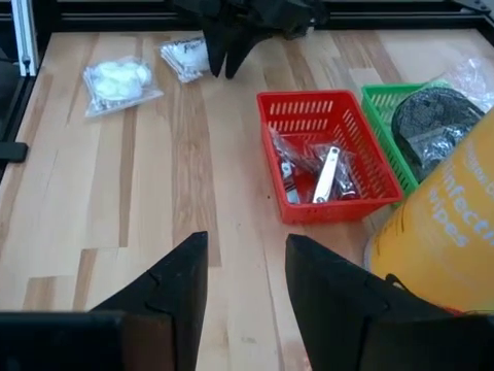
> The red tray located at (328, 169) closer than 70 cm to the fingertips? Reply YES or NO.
YES
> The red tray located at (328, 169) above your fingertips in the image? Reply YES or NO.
YES
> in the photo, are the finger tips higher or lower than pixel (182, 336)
higher
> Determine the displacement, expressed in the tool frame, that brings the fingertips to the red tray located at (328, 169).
right 11.1 cm, down 5.4 cm and forward 25.0 cm
